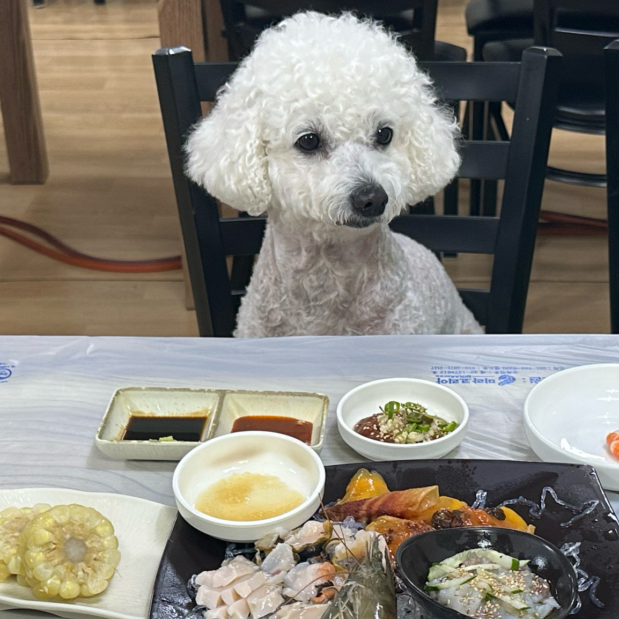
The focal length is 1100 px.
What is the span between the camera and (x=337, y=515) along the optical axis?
1053mm

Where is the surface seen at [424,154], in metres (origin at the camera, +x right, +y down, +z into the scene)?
(0.18, -0.24, 1.74)

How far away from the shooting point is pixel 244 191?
170 cm

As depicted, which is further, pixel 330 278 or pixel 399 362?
pixel 330 278

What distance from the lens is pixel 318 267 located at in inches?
68.5

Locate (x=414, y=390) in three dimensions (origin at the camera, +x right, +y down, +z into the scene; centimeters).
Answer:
(12, 9, 127)

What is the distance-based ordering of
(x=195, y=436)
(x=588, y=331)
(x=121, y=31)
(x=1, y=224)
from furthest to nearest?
(x=121, y=31) → (x=1, y=224) → (x=588, y=331) → (x=195, y=436)

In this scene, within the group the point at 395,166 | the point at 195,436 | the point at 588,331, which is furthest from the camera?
the point at 588,331

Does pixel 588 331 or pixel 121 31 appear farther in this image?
pixel 121 31

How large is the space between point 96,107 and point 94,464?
3.45 metres

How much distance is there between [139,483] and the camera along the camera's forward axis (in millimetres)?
1182

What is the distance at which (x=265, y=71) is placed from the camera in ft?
5.49

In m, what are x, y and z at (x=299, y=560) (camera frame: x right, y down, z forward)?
(-0.01, 0.23, 1.01)

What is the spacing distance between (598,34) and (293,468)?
178 centimetres

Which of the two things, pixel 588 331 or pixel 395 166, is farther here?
pixel 588 331

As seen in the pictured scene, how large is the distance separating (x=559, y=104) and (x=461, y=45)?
7.09ft

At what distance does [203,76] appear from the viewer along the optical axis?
1.72 m

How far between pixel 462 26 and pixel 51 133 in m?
2.01

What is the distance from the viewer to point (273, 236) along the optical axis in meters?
1.76

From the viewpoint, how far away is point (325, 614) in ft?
2.95

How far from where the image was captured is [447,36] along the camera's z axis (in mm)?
5049

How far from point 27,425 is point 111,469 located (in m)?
0.14

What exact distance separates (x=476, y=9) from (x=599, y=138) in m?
1.10
